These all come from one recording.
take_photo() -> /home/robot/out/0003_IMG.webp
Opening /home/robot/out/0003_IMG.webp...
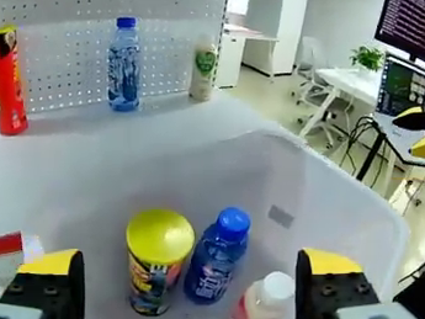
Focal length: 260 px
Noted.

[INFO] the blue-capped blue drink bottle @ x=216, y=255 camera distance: 30 cm
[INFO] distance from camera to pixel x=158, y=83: 67 cm
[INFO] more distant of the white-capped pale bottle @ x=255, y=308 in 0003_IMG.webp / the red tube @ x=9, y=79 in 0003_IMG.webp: The red tube
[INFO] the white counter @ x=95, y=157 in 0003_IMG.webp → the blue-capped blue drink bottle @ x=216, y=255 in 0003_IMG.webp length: 25 cm
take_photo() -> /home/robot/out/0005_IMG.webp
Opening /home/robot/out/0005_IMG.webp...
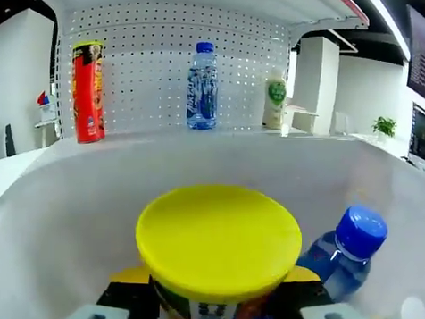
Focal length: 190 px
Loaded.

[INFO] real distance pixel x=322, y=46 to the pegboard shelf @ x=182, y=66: 431 cm
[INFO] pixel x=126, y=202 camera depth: 11 cm
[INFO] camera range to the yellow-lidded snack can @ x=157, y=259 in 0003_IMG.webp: 24 cm
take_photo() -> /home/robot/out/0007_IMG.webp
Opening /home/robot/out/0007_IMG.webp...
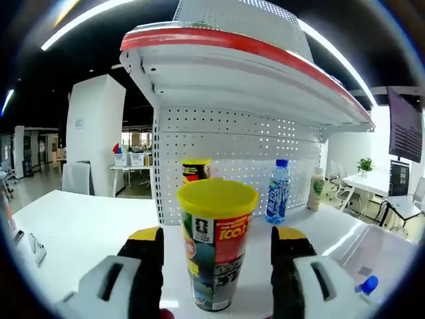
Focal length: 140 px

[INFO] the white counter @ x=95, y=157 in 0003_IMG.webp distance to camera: 40 cm
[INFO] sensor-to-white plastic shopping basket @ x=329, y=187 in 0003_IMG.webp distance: 39 cm
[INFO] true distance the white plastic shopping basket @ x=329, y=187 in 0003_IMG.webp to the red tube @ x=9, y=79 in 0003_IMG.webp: 58 cm
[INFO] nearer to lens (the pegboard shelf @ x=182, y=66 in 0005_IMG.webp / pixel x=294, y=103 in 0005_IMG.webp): The pegboard shelf @ x=182, y=66 in 0005_IMG.webp
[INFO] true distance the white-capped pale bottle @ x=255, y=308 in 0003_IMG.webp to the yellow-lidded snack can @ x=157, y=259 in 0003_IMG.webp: 14 cm
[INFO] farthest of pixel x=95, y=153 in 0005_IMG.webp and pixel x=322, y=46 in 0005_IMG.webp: Pixel x=322, y=46 in 0005_IMG.webp
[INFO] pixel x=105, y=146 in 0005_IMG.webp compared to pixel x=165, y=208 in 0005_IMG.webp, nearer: Pixel x=165, y=208 in 0005_IMG.webp
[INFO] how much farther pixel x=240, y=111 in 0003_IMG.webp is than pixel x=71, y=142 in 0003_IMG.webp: 23 cm
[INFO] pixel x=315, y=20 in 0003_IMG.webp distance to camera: 433 cm
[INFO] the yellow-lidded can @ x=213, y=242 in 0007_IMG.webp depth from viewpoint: 9 cm
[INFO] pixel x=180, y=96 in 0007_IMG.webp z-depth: 30 cm
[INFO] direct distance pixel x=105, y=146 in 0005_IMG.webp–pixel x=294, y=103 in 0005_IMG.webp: 466 cm
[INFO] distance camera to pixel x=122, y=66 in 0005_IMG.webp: 39 cm
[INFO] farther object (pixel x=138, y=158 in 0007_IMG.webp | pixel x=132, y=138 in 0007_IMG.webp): Pixel x=132, y=138 in 0007_IMG.webp
